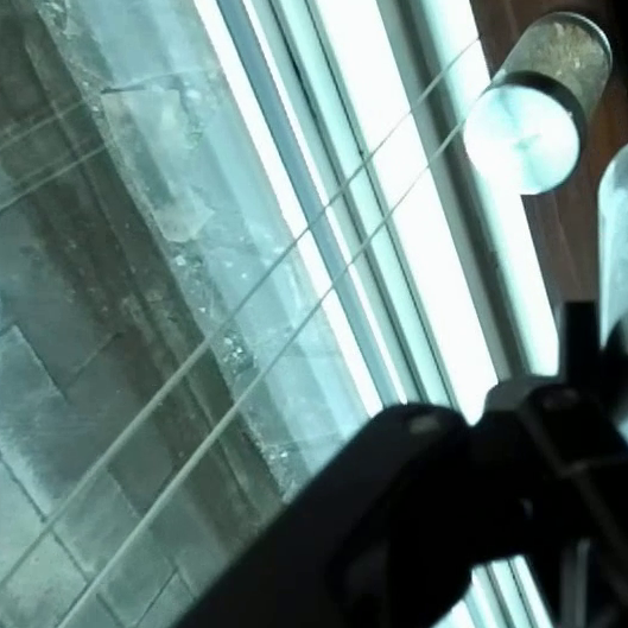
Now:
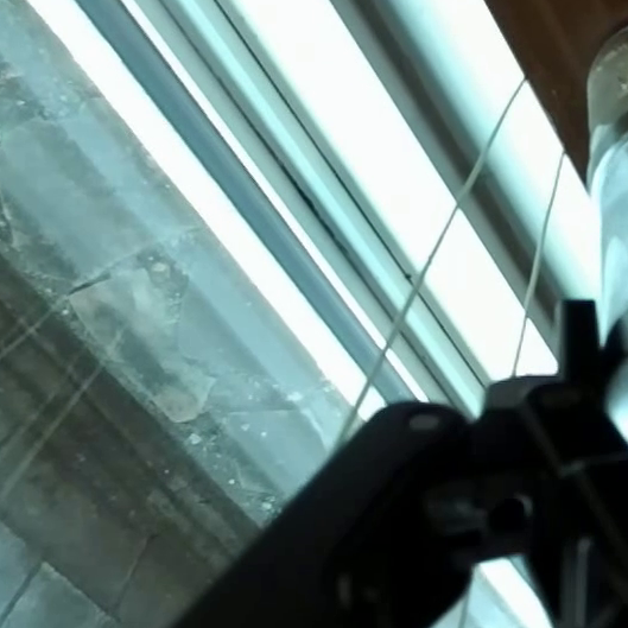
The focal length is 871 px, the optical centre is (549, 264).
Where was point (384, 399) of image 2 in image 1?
[317, 246]
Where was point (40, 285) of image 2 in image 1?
[79, 77]
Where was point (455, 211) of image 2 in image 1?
[407, 114]
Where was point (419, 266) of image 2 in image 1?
[371, 147]
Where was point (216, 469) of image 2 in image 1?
[192, 294]
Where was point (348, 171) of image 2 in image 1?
[335, 57]
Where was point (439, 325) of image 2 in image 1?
[374, 195]
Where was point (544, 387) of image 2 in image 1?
on the gripper
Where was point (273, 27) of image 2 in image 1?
out of view
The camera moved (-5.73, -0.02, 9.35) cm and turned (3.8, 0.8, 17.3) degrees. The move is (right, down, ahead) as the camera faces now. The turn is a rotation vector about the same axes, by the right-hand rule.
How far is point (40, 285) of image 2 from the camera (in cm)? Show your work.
Same point in image 1: (79, 77)
Lens distortion: small
Corrected for the turn = (79, 77) rotated by (-3.8, -0.8, -17.3) degrees = (41, 284)
Parallax in x = 41 − 40 = 1 px, too small to triangulate
Depth by eye ≈ 155.9 cm
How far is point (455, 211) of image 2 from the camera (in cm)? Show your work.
Same point in image 1: (407, 114)
Lens distortion: small
Corrected for the turn = (407, 114) rotated by (-3.8, -0.8, -17.3) degrees = (366, 222)
Parallax in x = 366 − 455 = -89 px
Pixels from centre = 366 − 549 = -183 px
Depth = (focal length × move right − pixels from centre × move ahead) ÷ parallax = (871 × (-5.73) − (-183) × 9.35) ÷ (-89) = (-4990.83 − (-1711.05)) ÷ (-89) = -3279.78 ÷ (-89) = 36.9 cm
